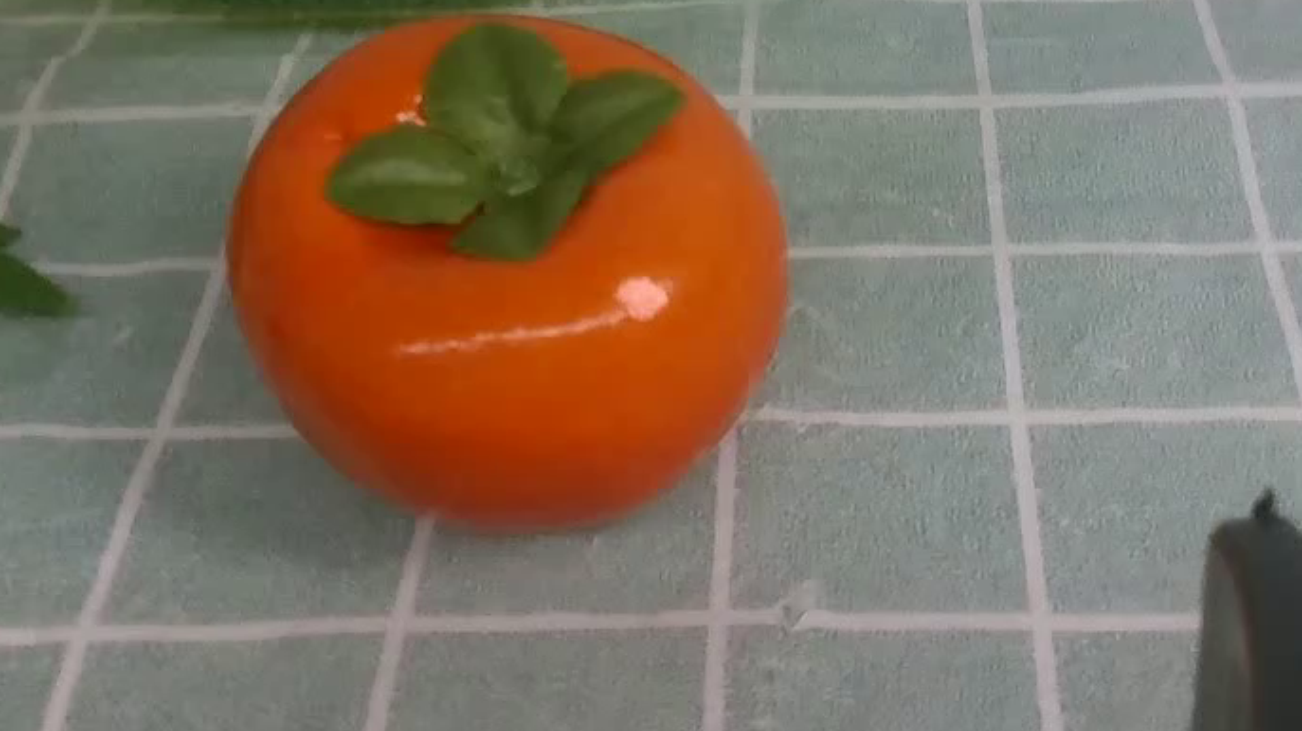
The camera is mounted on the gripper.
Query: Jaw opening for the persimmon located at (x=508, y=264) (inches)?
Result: About 3.3 in.
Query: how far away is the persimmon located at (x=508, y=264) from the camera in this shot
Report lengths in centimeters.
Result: About 24.2 cm.
